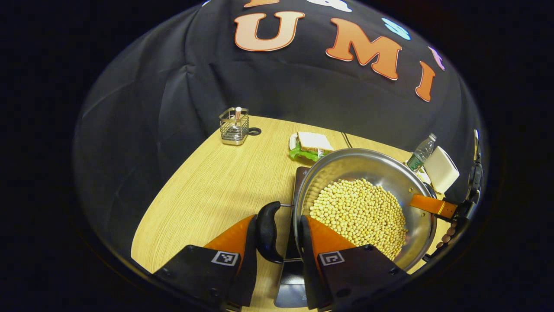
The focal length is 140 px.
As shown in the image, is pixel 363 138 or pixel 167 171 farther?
pixel 363 138

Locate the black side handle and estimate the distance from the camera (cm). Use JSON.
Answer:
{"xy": [267, 232], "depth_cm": 11.0}

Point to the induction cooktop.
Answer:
[298,182]

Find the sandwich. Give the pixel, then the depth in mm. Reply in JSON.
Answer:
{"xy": [311, 145], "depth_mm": 411}

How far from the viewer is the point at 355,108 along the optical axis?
1.732 feet

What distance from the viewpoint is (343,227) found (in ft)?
0.545

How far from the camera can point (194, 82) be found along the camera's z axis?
19.83 inches

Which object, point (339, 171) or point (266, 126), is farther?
point (266, 126)

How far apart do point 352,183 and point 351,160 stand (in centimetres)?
5.4

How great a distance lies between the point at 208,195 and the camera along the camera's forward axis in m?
0.269

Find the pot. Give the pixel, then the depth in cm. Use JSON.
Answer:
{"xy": [363, 203], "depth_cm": 19.8}

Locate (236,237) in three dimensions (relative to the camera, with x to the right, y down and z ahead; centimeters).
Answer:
(-3.3, 7.5, 9.4)

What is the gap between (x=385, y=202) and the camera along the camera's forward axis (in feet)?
0.639

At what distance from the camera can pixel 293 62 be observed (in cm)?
44.9

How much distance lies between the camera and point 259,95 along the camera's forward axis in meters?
0.609

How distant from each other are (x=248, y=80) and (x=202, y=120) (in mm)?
340

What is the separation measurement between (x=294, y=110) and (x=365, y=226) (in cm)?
60.7

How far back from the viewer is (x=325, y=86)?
1.635 feet

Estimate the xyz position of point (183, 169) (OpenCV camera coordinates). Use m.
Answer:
(-0.253, 0.035, 0.316)

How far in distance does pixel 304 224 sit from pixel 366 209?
6.03 inches

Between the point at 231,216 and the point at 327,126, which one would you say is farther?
the point at 327,126
